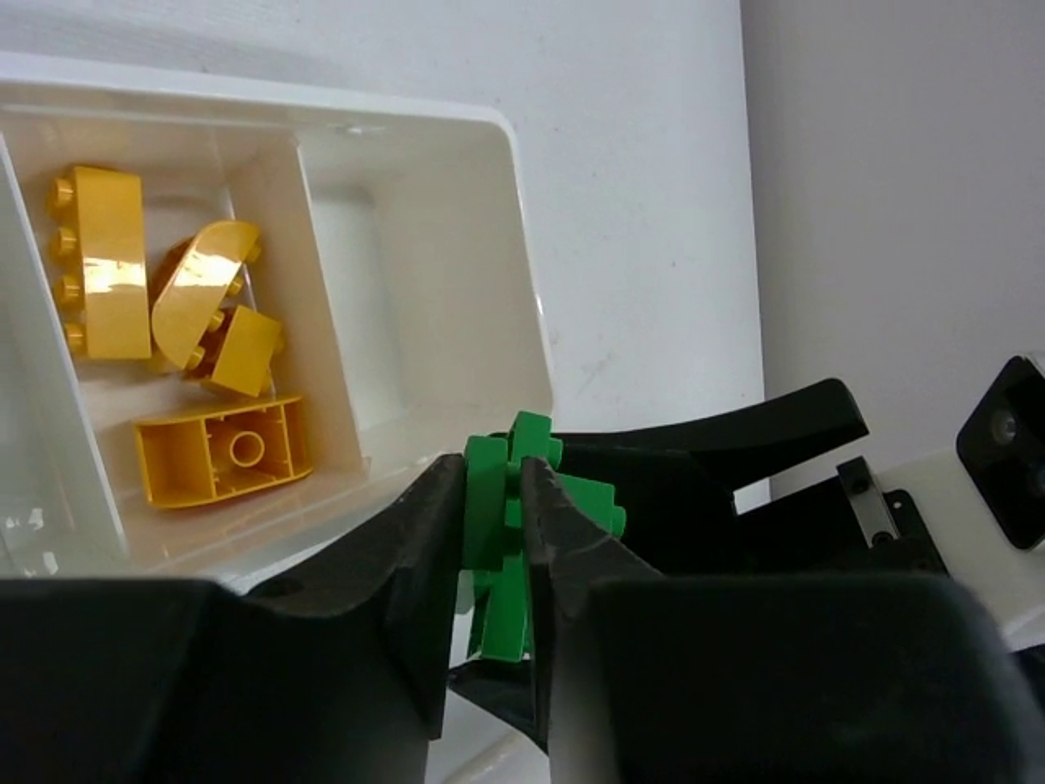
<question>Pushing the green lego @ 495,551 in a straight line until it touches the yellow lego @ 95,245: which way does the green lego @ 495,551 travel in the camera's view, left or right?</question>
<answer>left</answer>
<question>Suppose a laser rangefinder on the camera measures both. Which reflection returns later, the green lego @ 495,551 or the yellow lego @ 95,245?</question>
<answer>the yellow lego</answer>
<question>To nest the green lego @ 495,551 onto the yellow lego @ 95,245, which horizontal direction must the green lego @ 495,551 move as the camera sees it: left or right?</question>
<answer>left</answer>
